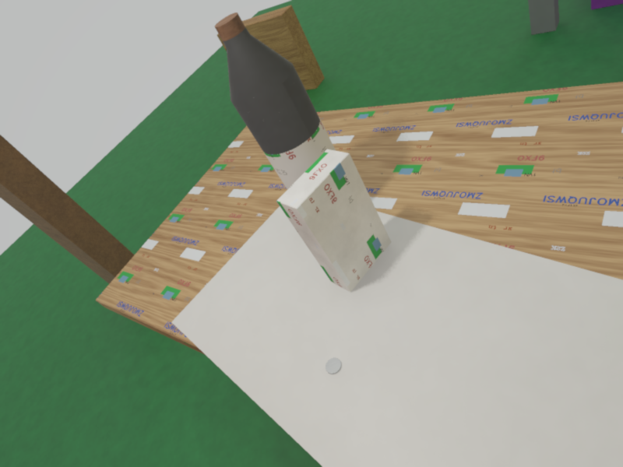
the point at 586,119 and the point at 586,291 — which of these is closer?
the point at 586,291

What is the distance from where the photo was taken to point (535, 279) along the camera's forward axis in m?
0.44

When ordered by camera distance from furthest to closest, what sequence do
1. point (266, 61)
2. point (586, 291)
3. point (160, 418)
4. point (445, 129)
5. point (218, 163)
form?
point (160, 418) > point (218, 163) > point (445, 129) > point (266, 61) > point (586, 291)

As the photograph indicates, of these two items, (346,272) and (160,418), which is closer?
(346,272)

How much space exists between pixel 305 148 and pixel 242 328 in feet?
0.85

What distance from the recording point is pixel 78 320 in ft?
8.43

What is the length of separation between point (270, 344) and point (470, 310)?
24.7 centimetres

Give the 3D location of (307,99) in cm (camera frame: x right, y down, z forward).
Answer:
(-0.4, -16.8, 52.0)

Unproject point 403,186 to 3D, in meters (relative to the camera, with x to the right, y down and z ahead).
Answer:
(0.139, -0.071, 0.628)

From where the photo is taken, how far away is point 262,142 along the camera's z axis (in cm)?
53.3

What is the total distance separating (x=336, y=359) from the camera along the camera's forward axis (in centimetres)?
47.5

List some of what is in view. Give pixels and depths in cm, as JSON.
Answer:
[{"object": "bottle", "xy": [272, 102], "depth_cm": 48.4}, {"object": "coin", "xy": [333, 366], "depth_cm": 47.1}, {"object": "box", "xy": [336, 218], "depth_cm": 47.9}]

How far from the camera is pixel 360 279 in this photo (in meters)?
0.54

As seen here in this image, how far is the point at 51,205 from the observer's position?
1.83 meters

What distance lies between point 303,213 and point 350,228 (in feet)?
0.26

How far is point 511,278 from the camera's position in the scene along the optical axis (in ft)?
1.48

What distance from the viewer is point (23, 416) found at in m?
2.17

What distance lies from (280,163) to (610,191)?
0.39m
